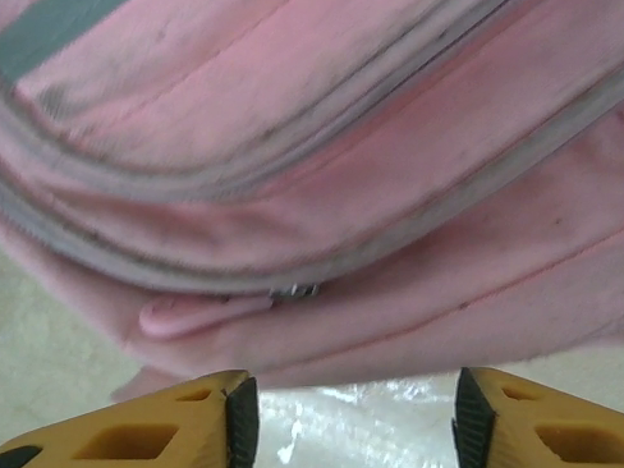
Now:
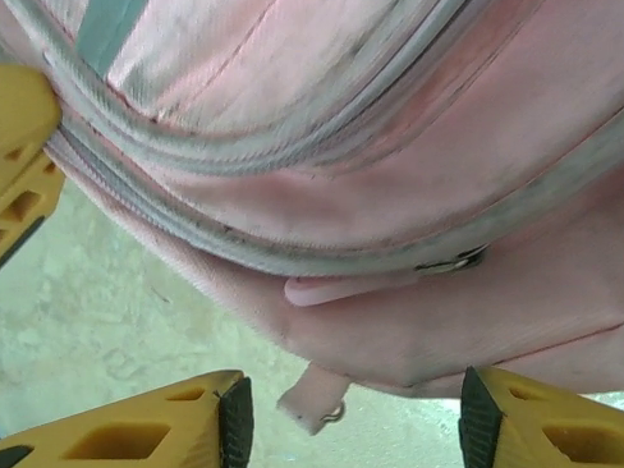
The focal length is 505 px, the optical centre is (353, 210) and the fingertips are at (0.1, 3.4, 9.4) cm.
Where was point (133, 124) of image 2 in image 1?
[44, 135]
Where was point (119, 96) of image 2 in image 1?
[28, 105]
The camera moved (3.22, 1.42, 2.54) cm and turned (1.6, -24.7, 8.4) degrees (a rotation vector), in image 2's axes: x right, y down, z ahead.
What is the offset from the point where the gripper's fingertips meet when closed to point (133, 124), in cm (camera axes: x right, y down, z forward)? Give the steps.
In image 1: (44, 135)
Lens distortion: small
Corrected for the turn = (44, 135) rotated by (-1.6, 24.7, -8.4) degrees = (288, 184)
Disparity in x = 288 − 133 = 155 px
Pixels from centre = 288 − 353 = -65 px
Depth = (focal length × move right − pixels from centre × move ahead) ÷ disparity = (505 × 3.22 − (-65) × 2.54) ÷ 155 = (1626.1 − (-165.1)) ÷ 155 = 1791.2 ÷ 155 = 11.6 cm
Right of the camera = (x − centre x) × depth ÷ focal length = (133 − 353) × 11.6 ÷ 505 = -5.1 cm
Down from the camera = (y − centre y) × depth ÷ focal length = (124 − 210) × 11.6 ÷ 505 = -2.0 cm
Offset = (right, down, depth) − fingertips = (-5.1, -2.0, 11.6) − (0.1, 3.4, 9.4) = (-5.2, -5.4, 2.2) cm
Between the fingers? no
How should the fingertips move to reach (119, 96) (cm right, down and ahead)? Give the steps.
In image 1: (28, 105)
Lens distortion: small
Corrected for the turn = (28, 105) rotated by (-1.6, 24.7, -8.4) degrees = (273, 161)
Disparity in x = 273 − 119 = 154 px
Pixels from centre = 273 − 353 = -80 px
Depth = (focal length × move right − pixels from centre × move ahead) ÷ disparity = (505 × 3.22 − (-80) × 2.54) ÷ 154 = (1626.1 − (-203.2)) ÷ 154 = 1829.3 ÷ 154 = 11.9 cm
Right of the camera = (x − centre x) × depth ÷ focal length = (119 − 353) × 11.9 ÷ 505 = -5.5 cm
Down from the camera = (y − centre y) × depth ÷ focal length = (96 − 210) × 11.9 ÷ 505 = -2.7 cm
Offset = (right, down, depth) − fingertips = (-5.5, -2.7, 11.9) − (0.1, 3.4, 9.4) = (-5.6, -6.1, 2.5) cm
Between the fingers? no
